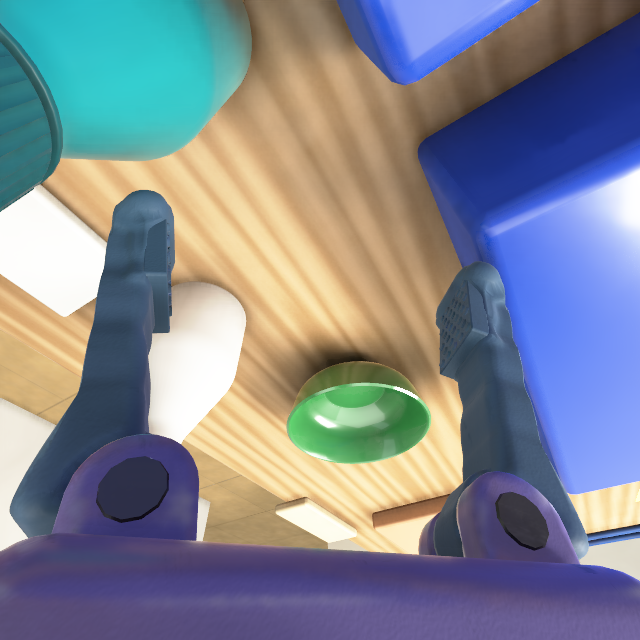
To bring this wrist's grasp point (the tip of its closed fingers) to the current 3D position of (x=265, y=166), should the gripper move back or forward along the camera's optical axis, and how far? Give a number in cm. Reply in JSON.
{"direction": "forward", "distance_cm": 9.0}

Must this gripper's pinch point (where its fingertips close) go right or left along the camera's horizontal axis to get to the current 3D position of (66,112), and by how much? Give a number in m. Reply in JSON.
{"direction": "left", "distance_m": 0.049}

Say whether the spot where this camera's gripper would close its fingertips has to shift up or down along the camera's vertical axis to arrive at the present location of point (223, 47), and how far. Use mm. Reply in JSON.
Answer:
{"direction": "up", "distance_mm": 70}

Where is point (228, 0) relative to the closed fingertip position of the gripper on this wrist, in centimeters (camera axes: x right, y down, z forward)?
(-3.5, -10.3, 0.7)

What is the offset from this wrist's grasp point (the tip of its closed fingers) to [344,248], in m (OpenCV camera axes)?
(0.018, -0.030, 0.128)

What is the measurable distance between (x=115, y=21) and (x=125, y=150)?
0.092 feet

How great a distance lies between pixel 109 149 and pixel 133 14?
30 millimetres

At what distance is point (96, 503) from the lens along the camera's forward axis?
50mm

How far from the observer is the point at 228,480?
2.182 meters

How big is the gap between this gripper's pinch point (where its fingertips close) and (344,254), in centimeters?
13.5

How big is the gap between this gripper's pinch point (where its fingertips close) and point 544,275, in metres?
0.092

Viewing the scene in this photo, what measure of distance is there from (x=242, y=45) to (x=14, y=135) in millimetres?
135

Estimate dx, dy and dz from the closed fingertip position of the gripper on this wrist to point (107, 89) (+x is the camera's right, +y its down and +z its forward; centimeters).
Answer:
(-4.5, -2.8, -5.6)

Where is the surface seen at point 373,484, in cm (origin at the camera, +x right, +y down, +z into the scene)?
(7.6, 23.4, 51.5)

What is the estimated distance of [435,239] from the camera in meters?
0.259

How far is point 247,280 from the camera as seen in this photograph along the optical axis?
0.918 ft

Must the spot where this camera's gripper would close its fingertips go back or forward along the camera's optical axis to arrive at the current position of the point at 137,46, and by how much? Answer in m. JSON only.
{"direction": "back", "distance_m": 0.051}

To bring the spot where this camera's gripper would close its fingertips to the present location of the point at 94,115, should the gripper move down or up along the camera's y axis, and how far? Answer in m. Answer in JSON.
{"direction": "up", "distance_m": 0.022}

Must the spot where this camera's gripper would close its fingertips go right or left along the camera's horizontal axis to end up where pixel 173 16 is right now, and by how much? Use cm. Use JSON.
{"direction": "left", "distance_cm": 3.7}

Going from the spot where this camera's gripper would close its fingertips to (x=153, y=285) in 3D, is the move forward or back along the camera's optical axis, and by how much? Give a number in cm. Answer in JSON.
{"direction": "back", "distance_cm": 4.1}
